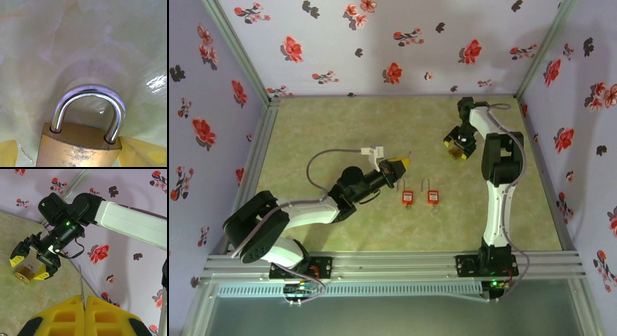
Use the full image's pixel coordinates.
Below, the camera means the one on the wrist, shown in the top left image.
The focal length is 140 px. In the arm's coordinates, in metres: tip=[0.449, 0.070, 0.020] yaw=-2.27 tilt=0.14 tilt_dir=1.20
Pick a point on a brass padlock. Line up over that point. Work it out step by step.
Brass padlock: pixel (79, 151)
Going straight down, the gripper lands at: (66, 145)
Offset right in the image ~ 0.009 m
Offset up in the image ~ 0.008 m, after correcting for the viewing angle (in raw pixels, the point is below the landing spot)
Image right, in the arm's axes = (cos(yaw), sin(yaw)) = (cos(-2.27), sin(-2.27)) = (-0.644, -0.765)
Image up, in the arm's axes = (-sin(yaw), cos(yaw)) = (0.765, -0.644)
Move = offset right * image right + offset up * image up = 0.009 * (-0.644, -0.765) + 0.008 * (0.765, -0.644) = (0.000, -0.012) m
Goal = tip + move = (0.449, 0.070) + (0.000, -0.012) = (0.449, 0.058) m
Length of the move = sqrt(0.000**2 + (-0.012)**2) = 0.012 m
Lined up before moving (within 0.02 m)? 0.012 < 0.02, so yes
